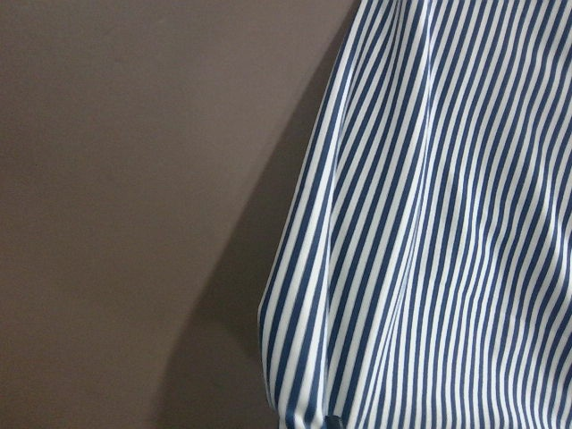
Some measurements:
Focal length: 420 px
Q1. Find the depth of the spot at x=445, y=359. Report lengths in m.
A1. It's roughly 0.222 meters from the lens.

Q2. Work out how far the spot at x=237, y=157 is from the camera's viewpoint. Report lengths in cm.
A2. The depth is 22.8 centimeters.

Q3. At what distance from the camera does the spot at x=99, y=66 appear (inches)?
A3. 9.0 inches or so.

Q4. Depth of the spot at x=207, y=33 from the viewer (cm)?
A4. 23.4 centimeters or so.

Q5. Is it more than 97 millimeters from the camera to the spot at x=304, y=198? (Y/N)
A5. Y

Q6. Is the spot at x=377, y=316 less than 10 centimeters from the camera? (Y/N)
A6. N

